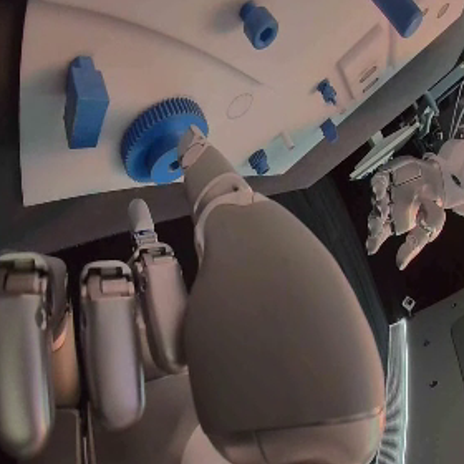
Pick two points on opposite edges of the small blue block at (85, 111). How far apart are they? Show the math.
Physical size ~ 3.1 cm
Edges: (84, 149), (88, 56)
Apparent size = sqrt((88 - 84)**2 + (149 - 56)**2) = 93 px
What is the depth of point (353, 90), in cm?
19.8
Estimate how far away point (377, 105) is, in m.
0.309
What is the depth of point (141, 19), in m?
0.062
